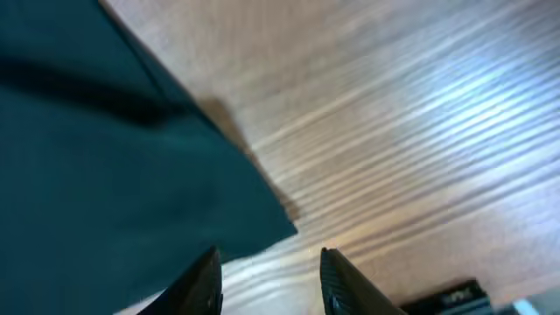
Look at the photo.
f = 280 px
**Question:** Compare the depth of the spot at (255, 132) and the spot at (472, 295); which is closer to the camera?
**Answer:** the spot at (255, 132)

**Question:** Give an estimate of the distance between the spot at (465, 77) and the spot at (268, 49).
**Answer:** 124 mm

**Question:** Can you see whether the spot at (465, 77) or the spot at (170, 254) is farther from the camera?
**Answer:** the spot at (170, 254)

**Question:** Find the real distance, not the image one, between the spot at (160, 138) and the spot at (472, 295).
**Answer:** 306 mm

